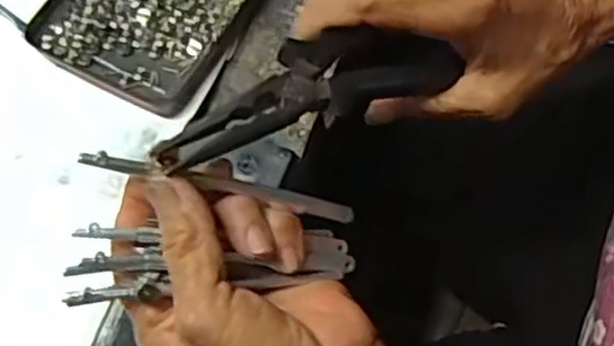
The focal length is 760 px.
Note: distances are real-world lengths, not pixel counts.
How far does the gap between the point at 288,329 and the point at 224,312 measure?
22 mm

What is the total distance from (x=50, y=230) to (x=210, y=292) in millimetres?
153

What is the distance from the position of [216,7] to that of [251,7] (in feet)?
0.062

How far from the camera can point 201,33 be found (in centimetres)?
40.9

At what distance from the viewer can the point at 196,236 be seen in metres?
0.266

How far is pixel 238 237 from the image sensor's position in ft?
0.909

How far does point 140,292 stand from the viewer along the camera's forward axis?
269mm

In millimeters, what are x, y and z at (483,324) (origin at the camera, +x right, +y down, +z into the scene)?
(129, 110, 549)

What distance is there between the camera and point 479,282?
0.594m

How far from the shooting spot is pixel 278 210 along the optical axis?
11.31 inches

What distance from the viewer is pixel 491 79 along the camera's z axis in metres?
0.310

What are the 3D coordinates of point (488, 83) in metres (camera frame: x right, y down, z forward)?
(0.074, -0.036, 0.311)

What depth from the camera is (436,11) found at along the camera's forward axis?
0.948ft

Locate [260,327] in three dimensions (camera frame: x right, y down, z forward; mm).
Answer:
(-15, 51, 252)

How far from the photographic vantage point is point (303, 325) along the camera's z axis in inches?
10.40

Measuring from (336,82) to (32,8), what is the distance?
0.724 feet

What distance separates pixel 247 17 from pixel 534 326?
1.085ft
